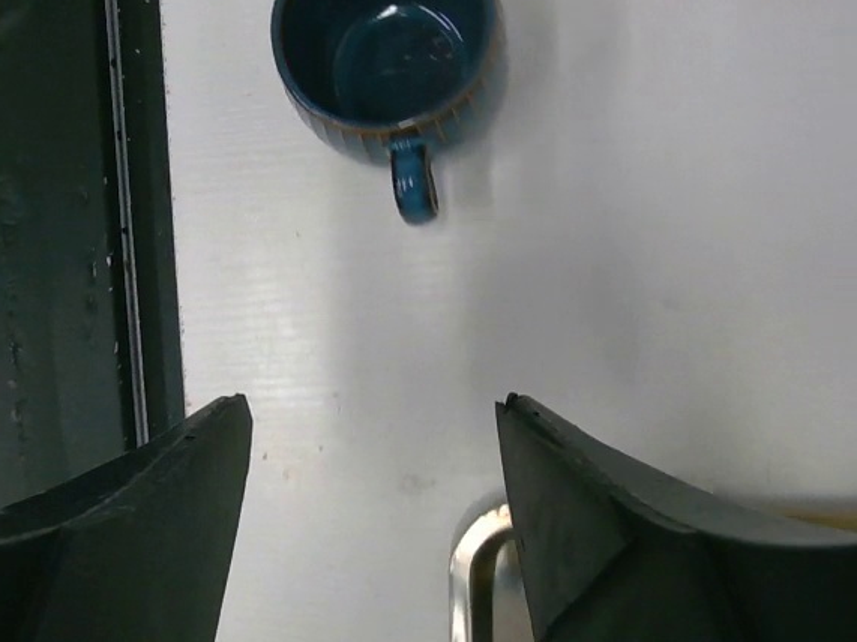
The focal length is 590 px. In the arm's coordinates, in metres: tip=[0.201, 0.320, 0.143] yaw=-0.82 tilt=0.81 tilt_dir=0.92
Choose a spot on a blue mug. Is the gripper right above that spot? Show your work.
Blue mug: at (387, 59)
Spot straight below the gripper: (423, 360)
Gap right in the image ~ -0.014 m
Gap up in the image ~ 0.131 m
Image right, in the arm's axes = (cos(yaw), sin(yaw)) = (cos(-0.82), sin(-0.82)) = (0.682, -0.731)
Image up, in the arm's axes = (-sin(yaw), cos(yaw)) = (0.731, 0.682)
Move = gap right * image right + gap up * image up = -0.014 * (0.682, -0.731) + 0.131 * (0.731, 0.682) = (0.086, 0.100) m
New position = tip + move = (0.201, 0.320) + (0.086, 0.100) = (0.287, 0.420) m
Distance to move = sqrt(0.086**2 + 0.100**2) = 0.132 m
Lined up (within 0.02 m)? 0.132 >= 0.02, so no
